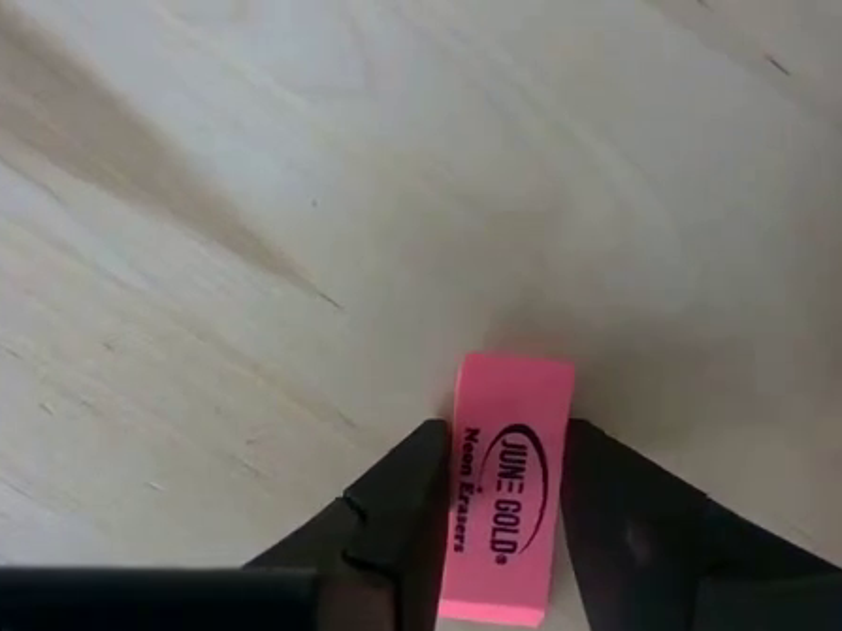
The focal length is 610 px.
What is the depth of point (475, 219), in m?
0.106
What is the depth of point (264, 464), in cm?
11.1
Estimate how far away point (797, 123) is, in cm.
10.5
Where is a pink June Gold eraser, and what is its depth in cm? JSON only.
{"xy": [505, 485], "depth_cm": 9.9}
